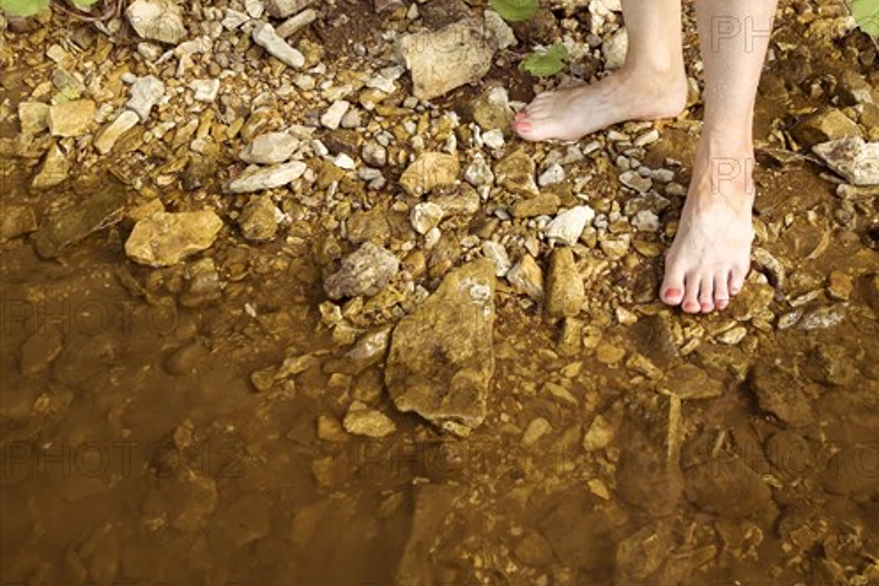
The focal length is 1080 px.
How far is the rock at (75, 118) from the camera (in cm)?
215.0
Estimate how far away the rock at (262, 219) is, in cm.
197.4
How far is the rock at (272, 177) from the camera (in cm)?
202.1
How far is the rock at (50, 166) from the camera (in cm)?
209.0
